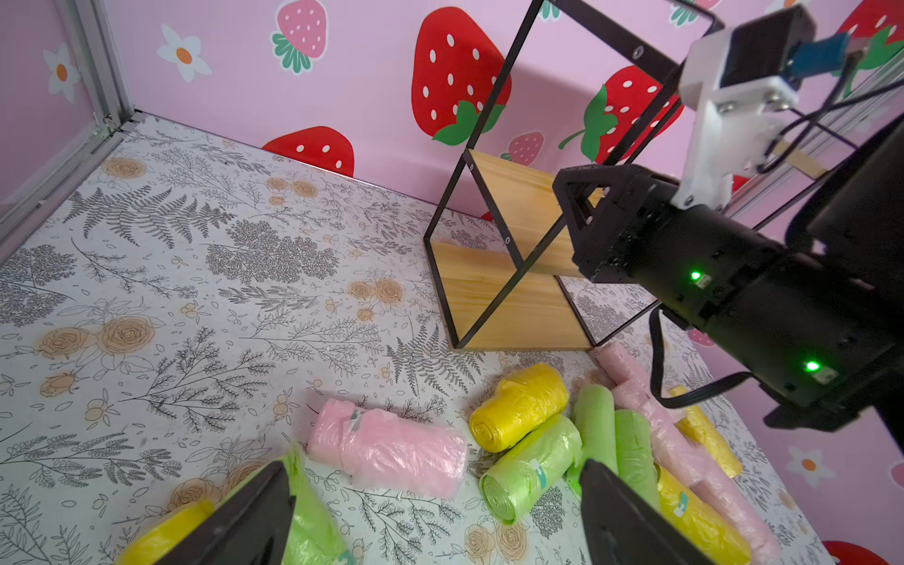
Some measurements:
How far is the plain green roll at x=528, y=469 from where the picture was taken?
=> 33.2 cm
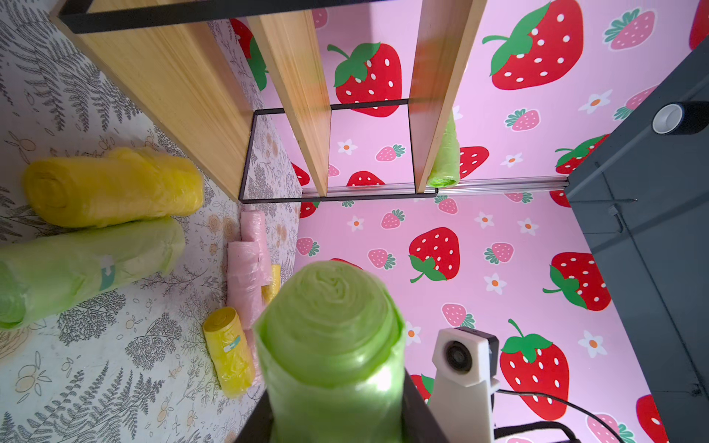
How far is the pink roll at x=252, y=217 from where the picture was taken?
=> 46.1 cm
